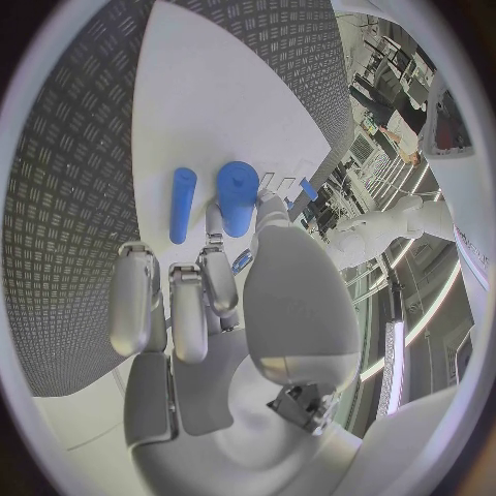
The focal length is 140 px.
Tell me the actual length of the thinner blue rod. -> 5.0cm
distance from camera to the thinner blue rod? -> 8.1cm
